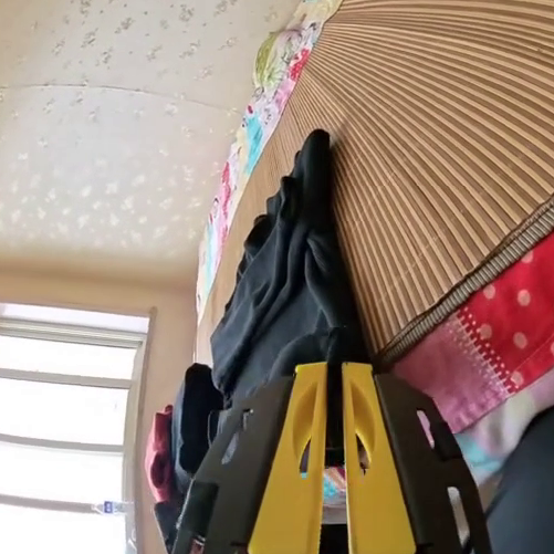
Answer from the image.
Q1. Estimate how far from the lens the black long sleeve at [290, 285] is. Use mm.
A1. 383 mm

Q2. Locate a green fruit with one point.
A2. The camera can't see the green fruit from here.

